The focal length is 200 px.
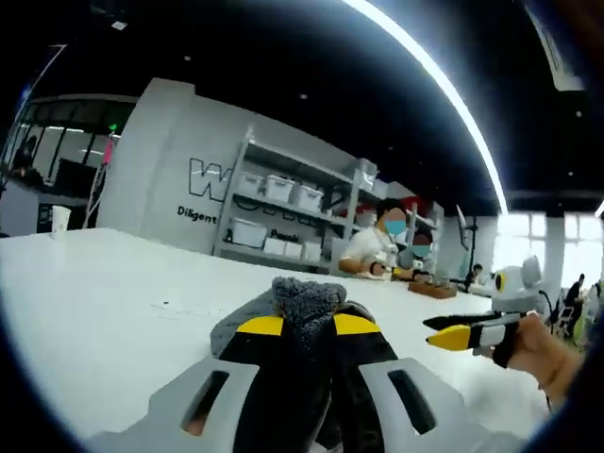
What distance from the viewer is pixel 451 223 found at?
15.613 ft

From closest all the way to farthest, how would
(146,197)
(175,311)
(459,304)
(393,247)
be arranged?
1. (175,311)
2. (459,304)
3. (393,247)
4. (146,197)

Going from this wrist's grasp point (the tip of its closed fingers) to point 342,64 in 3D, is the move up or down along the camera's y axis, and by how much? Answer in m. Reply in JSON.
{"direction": "up", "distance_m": 1.773}

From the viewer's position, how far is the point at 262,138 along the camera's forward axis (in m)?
2.635

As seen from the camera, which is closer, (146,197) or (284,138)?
(146,197)

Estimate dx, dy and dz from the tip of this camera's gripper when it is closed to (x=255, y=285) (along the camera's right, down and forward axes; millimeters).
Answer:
(-152, 130, 453)

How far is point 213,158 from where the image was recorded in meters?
2.325

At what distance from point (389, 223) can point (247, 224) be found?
1482 mm

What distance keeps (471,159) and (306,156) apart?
2977mm

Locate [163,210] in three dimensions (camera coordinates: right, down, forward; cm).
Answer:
(-175.6, -18.7, 202.0)

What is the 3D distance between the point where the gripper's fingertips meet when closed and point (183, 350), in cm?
18.1

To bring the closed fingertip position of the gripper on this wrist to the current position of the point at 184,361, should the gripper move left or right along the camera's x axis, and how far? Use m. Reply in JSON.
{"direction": "left", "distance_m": 0.132}

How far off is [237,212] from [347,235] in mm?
1460

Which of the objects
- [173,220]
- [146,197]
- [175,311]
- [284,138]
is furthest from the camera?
[284,138]

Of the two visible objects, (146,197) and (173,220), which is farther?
(173,220)

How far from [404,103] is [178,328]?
9.198ft

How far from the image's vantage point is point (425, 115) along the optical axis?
6.648ft

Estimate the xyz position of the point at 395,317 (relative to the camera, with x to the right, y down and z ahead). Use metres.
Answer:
(0.265, 0.270, 0.506)

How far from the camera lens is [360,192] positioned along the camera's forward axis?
2.878 m

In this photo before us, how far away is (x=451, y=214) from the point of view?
4.877 meters

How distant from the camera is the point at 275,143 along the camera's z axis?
2.728 metres

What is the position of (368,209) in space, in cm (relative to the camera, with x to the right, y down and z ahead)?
(113.1, -30.9, 350.8)

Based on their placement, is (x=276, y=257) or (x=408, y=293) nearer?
(x=408, y=293)

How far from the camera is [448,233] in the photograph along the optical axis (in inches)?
187.69

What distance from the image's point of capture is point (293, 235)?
290.4 cm

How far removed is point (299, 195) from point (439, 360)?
213.9 centimetres

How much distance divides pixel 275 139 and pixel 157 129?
66.87 inches
